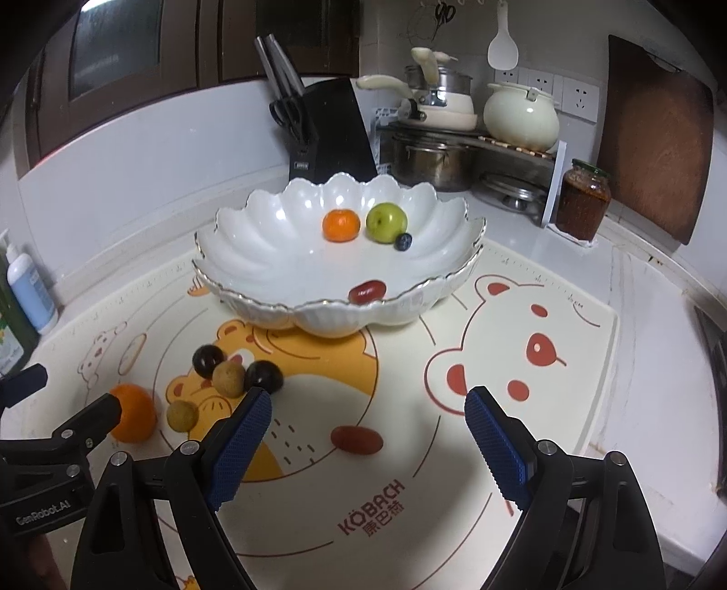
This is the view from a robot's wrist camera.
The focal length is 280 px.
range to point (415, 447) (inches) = 6.3
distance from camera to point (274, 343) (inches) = 8.8
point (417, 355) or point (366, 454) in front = point (366, 454)
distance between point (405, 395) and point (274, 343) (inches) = 4.5
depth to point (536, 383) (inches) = 7.5
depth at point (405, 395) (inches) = 7.4
